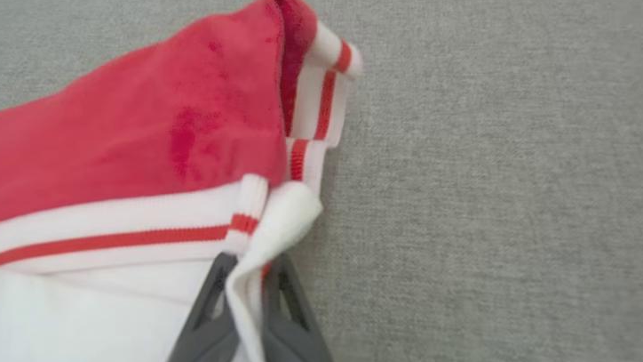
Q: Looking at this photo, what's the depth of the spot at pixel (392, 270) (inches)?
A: Approximately 4.7 inches.
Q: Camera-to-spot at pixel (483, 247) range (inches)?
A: Approximately 4.8 inches.
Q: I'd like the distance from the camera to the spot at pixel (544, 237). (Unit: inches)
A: Approximately 4.9 inches.
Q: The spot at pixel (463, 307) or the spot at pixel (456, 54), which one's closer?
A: The spot at pixel (463, 307).
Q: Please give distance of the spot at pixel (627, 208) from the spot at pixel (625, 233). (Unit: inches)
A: Approximately 0.3 inches.
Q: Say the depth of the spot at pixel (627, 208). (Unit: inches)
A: Approximately 5.1 inches.
